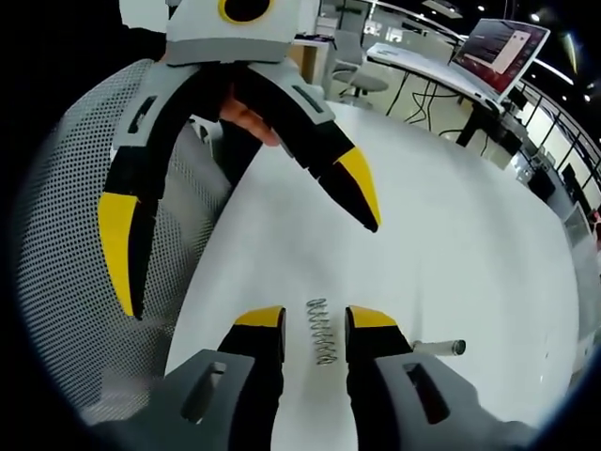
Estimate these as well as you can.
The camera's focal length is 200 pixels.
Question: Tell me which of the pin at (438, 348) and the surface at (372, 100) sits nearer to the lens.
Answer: pin at (438, 348)

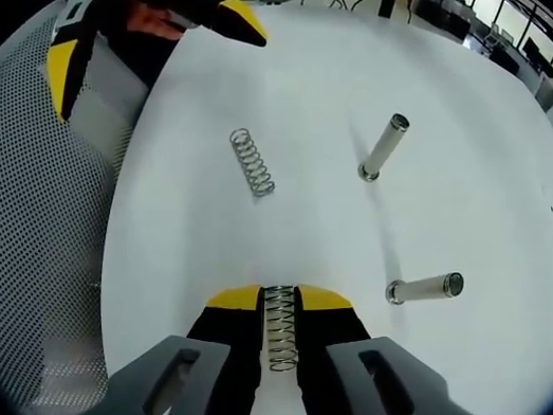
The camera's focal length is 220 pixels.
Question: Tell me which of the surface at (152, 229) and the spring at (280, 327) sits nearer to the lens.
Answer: spring at (280, 327)

